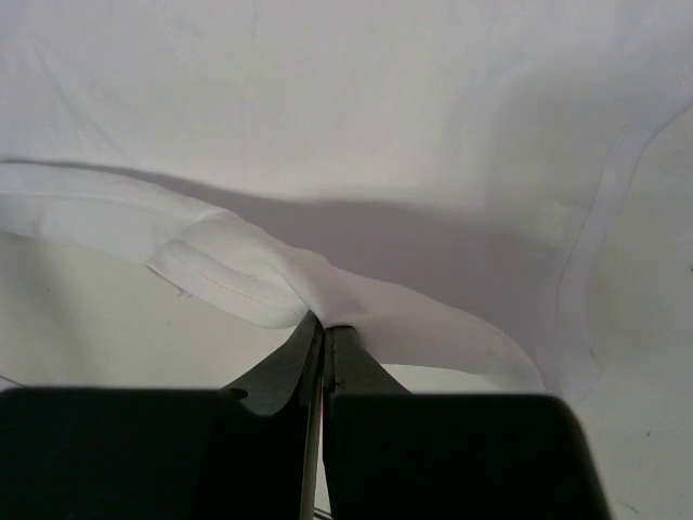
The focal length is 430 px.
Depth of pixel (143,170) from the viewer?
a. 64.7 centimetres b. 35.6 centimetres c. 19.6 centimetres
b.

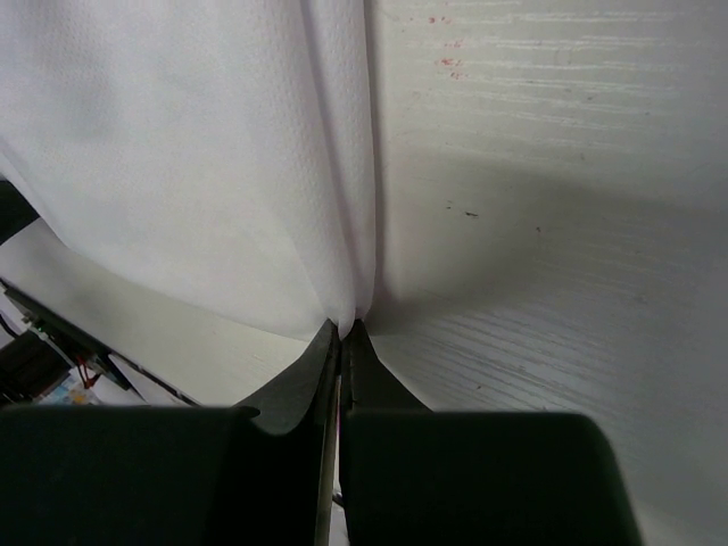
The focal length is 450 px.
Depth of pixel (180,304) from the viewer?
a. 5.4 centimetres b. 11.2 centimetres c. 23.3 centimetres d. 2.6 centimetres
c.

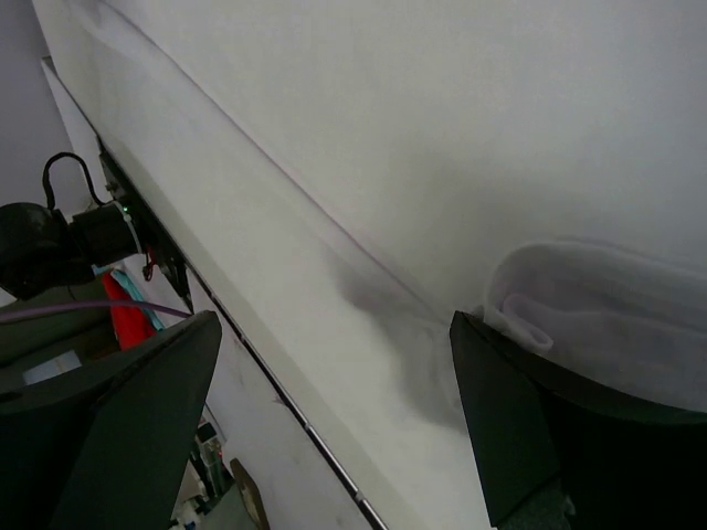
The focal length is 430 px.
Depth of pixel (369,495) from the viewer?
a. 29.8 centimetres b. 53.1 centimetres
a.

